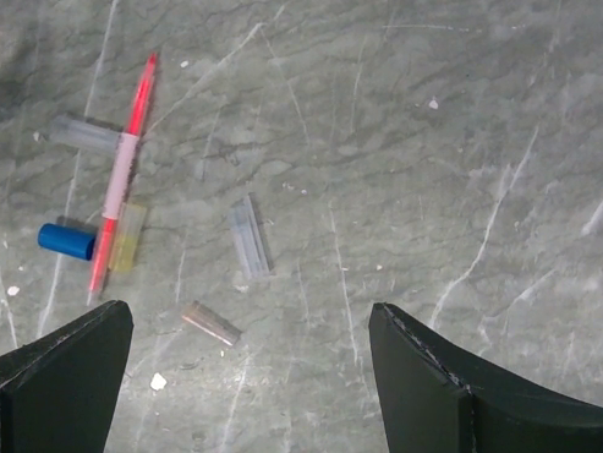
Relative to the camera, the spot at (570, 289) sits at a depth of 274 mm.
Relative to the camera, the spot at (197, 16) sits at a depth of 288 mm.
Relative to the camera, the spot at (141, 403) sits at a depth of 308 mm.
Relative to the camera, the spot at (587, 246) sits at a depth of 272 mm.
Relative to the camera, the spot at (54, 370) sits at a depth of 97 mm.
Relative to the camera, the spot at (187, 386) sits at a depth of 303 mm.
